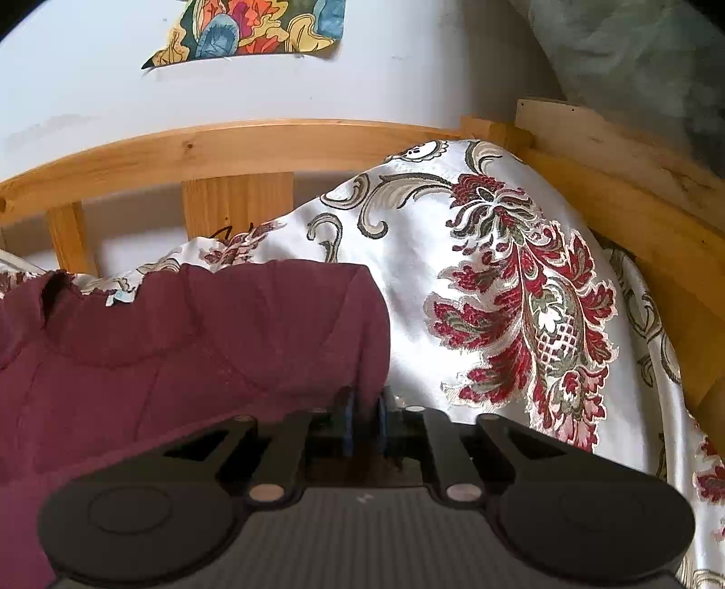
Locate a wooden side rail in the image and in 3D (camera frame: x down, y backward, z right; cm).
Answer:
[635, 218], at (-7.9, -20.1, 21.9)

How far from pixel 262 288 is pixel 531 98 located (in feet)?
1.27

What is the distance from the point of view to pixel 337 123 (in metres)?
0.29

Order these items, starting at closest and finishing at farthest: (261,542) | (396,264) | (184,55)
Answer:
(261,542), (396,264), (184,55)

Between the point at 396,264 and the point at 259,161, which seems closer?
the point at 396,264

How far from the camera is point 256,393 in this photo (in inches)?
6.54

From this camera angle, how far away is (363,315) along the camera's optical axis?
0.553 feet

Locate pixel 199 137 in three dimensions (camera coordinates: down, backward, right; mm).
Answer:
(-168, -257, -159)

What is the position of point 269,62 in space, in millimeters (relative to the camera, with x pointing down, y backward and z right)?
(-281, -284, -109)

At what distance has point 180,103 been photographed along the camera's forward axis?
0.28 metres

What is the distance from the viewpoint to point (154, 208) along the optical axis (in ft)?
0.98

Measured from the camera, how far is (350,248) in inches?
8.77

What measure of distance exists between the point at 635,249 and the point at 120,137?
0.53m

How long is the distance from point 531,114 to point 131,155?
1.456 ft

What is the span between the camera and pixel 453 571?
0.04 meters

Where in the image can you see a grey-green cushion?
(635, 55)

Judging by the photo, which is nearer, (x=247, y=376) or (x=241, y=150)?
(x=247, y=376)

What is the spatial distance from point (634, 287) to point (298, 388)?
0.24 meters

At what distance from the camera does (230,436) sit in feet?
0.24
